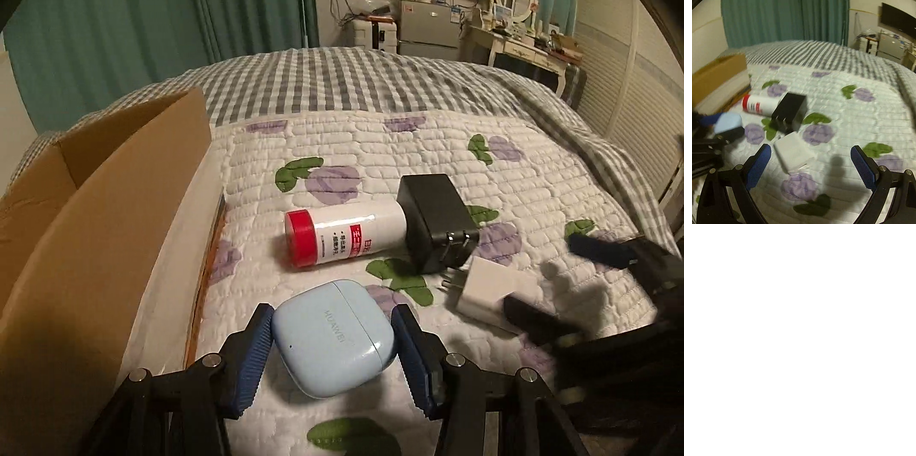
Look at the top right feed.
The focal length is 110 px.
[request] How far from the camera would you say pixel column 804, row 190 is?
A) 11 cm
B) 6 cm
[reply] A) 11 cm
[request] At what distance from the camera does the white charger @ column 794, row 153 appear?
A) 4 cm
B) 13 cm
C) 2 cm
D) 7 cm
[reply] B) 13 cm
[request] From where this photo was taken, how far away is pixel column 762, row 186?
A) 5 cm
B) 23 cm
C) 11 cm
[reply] C) 11 cm
